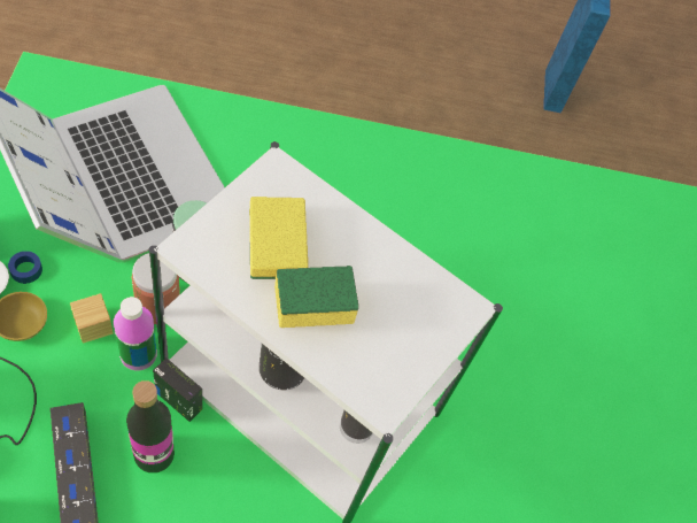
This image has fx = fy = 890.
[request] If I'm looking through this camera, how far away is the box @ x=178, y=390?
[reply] I'd say 1.27 m.
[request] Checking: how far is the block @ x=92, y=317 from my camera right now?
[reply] The depth is 1.35 m.
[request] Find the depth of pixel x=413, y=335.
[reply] Roughly 1.07 m.
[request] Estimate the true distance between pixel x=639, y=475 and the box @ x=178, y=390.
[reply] It comes to 0.72 m.
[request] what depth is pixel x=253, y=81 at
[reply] Depth: 2.56 m.
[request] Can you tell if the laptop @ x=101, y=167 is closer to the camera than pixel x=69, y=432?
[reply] no
